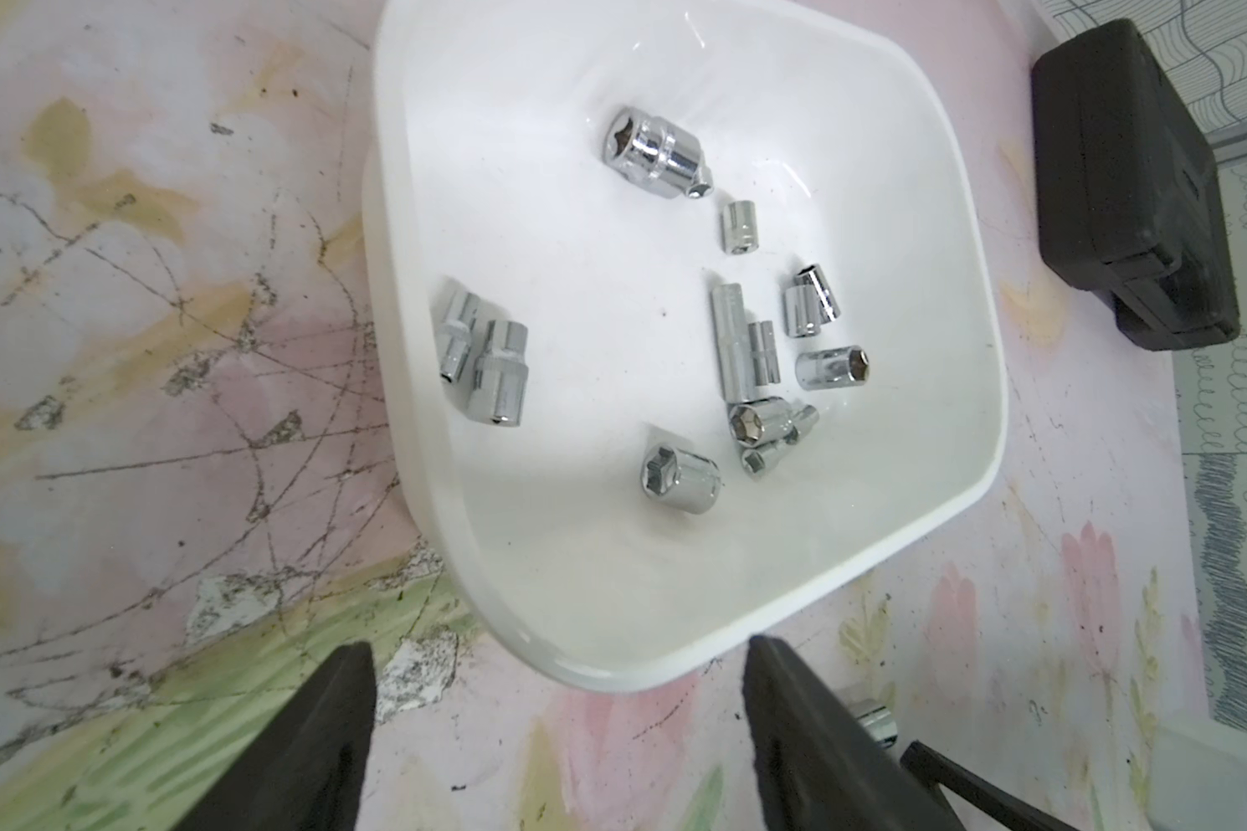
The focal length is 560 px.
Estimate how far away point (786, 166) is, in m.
0.264
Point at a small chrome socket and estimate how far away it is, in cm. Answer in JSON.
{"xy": [650, 150], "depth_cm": 20.7}
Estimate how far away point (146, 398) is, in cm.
13.7
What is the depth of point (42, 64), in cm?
13.5
